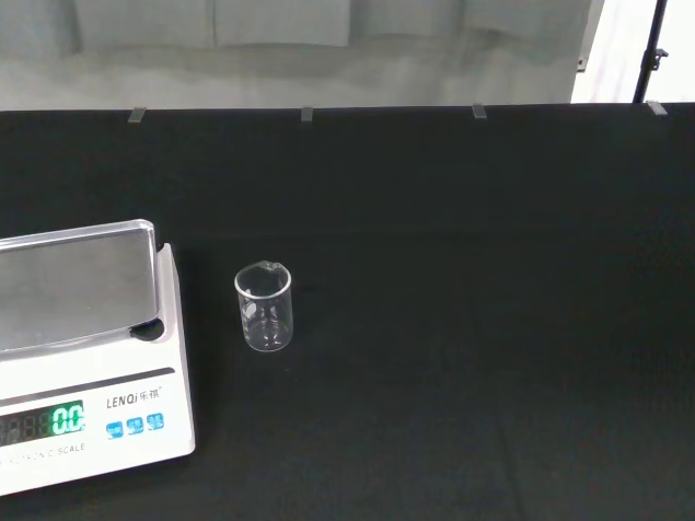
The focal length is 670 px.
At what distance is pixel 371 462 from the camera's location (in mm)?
568

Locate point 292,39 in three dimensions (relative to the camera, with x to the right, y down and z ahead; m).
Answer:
(-0.098, -0.395, 1.201)

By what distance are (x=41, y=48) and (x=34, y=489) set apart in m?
0.895

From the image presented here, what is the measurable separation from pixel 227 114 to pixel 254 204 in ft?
0.810

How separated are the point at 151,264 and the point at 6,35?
0.760m

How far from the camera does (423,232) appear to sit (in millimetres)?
811

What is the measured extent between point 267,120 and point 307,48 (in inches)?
10.27

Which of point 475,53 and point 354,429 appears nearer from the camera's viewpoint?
point 354,429

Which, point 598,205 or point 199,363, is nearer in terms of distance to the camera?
point 199,363

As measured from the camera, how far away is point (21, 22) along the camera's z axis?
3.784 ft

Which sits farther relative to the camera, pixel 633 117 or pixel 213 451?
pixel 633 117

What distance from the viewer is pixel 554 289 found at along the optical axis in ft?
2.405

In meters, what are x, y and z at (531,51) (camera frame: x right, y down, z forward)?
(0.338, -0.384, 1.236)

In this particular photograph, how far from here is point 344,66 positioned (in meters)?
1.240

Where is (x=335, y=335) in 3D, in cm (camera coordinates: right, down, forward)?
(-1.2, 7.6, 67.9)

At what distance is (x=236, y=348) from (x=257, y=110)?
0.501 meters

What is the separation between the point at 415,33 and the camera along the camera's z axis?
120.3 centimetres

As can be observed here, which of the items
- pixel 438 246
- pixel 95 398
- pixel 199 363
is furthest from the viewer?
pixel 438 246

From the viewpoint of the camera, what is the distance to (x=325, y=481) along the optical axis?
555 millimetres

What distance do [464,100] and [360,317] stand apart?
735 millimetres

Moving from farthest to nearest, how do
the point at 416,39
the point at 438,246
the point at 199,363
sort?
1. the point at 416,39
2. the point at 438,246
3. the point at 199,363

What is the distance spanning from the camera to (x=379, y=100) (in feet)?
4.228

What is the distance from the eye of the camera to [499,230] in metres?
0.815
